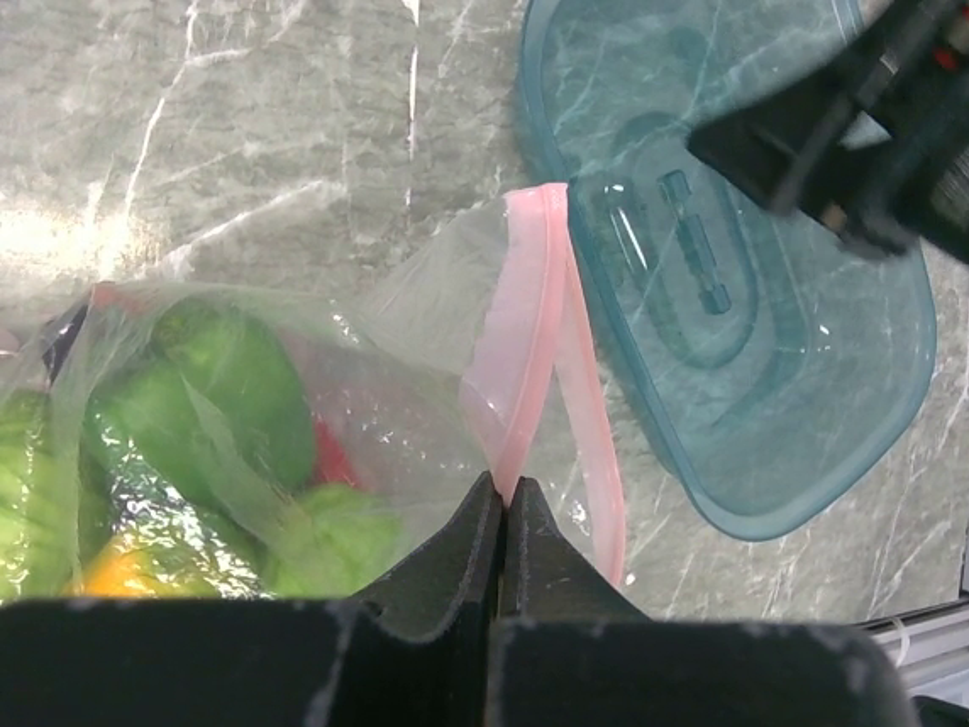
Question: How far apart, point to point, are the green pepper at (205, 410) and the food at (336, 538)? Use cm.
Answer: 7.0

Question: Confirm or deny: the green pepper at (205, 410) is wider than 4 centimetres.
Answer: Yes.

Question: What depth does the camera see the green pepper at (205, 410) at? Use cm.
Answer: 23.9

